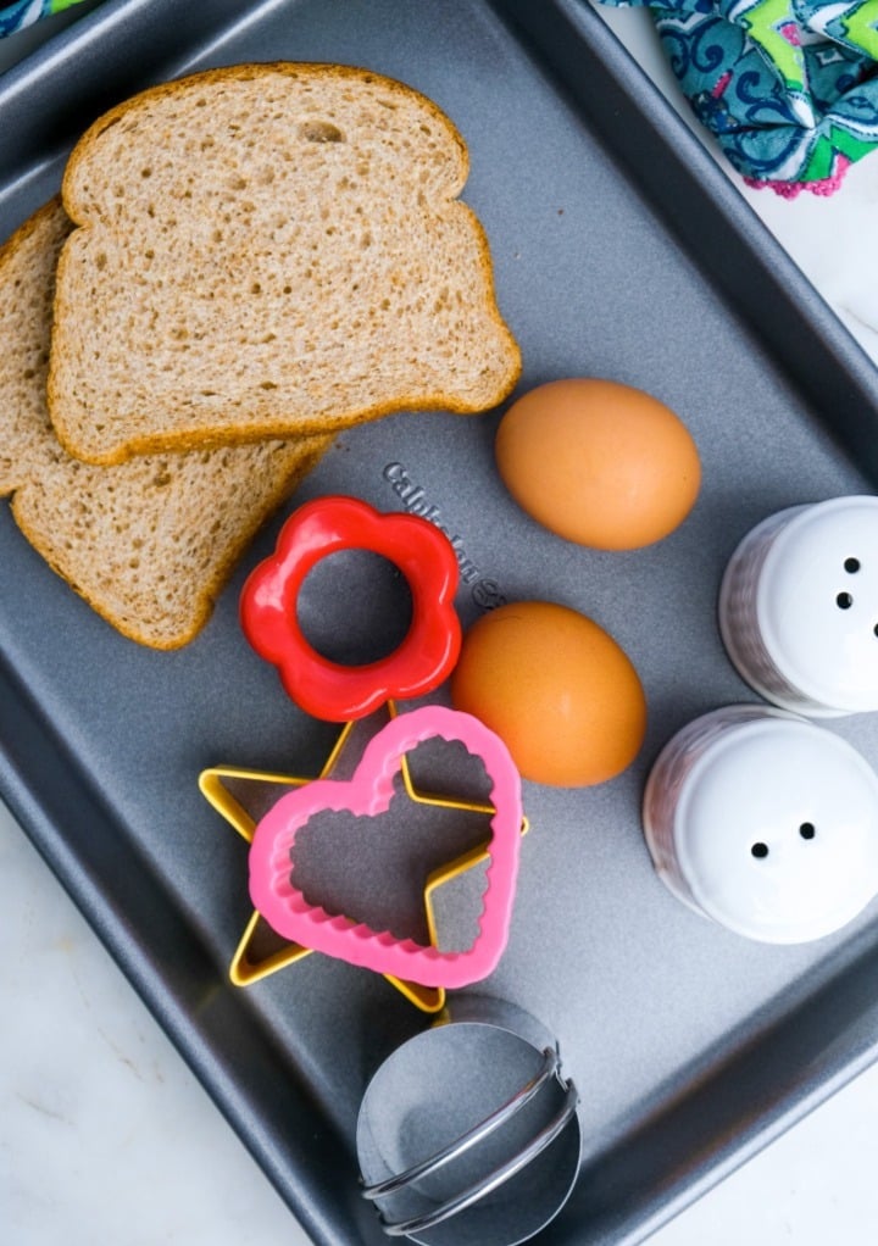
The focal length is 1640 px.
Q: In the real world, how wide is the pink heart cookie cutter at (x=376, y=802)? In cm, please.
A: Side to side, the width of the pink heart cookie cutter at (x=376, y=802) is about 7.5 cm.
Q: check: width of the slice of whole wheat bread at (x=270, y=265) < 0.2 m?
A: yes
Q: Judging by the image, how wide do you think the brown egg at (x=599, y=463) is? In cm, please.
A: The brown egg at (x=599, y=463) measures 4.4 cm across.
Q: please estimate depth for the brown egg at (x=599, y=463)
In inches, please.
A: The brown egg at (x=599, y=463) is at a depth of 17.1 in.
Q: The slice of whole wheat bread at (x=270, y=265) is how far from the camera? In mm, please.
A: The z-distance from the camera to the slice of whole wheat bread at (x=270, y=265) is 455 mm.
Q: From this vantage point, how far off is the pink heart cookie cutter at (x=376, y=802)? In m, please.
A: The depth of the pink heart cookie cutter at (x=376, y=802) is 0.438 m.
